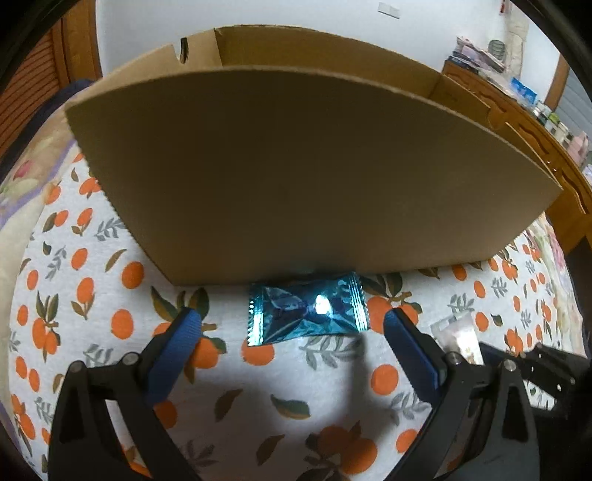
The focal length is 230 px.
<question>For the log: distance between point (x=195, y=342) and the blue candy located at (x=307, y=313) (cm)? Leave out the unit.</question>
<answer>6.5</answer>
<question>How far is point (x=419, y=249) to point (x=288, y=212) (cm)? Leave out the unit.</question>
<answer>9.2</answer>
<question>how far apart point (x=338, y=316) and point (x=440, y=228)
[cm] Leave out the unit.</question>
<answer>7.6</answer>
